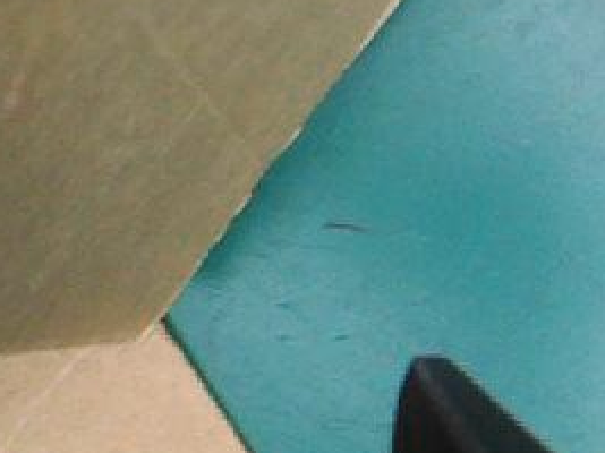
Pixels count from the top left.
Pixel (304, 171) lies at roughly 249 mm from the camera.
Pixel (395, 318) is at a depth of 250 mm.
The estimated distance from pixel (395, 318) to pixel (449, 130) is 43 mm.
